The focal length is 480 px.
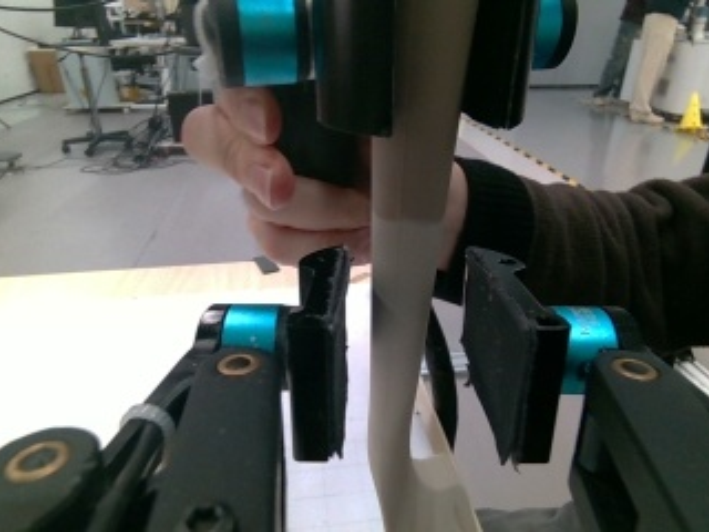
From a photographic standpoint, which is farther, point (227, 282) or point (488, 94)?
point (227, 282)

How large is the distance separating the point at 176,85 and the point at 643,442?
3.711 m

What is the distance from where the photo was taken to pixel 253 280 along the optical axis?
53.1cm

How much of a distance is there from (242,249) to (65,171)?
5.412ft

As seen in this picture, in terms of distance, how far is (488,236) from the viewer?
0.874 ft

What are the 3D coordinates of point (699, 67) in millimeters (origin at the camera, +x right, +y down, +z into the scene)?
(2648, -1524, 3636)

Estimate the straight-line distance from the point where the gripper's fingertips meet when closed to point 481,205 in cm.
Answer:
16.3

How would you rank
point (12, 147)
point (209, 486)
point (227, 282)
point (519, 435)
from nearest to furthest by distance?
point (209, 486)
point (519, 435)
point (227, 282)
point (12, 147)

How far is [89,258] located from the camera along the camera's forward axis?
1928 mm

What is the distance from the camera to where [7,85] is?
12.138ft

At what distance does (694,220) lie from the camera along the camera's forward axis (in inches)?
11.75

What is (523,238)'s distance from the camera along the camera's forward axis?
26.8 cm

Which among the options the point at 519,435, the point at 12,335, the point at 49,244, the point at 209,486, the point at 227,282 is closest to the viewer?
the point at 209,486

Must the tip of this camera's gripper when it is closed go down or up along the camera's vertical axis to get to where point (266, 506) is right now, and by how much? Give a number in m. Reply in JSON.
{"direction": "down", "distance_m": 0.016}

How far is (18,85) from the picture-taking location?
3803mm

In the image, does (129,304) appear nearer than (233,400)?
No

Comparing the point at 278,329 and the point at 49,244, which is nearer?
the point at 278,329

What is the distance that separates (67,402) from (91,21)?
3.715 metres

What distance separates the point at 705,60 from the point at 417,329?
4.662m

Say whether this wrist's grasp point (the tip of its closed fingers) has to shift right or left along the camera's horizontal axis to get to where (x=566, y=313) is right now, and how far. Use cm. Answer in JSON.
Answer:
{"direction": "right", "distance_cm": 2.5}

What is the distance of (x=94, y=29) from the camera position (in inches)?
131.56

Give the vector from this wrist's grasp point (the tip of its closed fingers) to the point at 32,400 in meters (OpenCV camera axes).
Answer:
(-0.244, 0.090, 0.234)

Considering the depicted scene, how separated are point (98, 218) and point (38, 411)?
87.13 inches

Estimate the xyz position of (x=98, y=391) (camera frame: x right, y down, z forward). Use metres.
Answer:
(-0.190, 0.093, 0.358)

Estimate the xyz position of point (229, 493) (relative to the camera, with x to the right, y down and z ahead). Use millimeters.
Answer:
(-12, 23, 48)

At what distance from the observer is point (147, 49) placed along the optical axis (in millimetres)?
3379

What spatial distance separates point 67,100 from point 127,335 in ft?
14.315
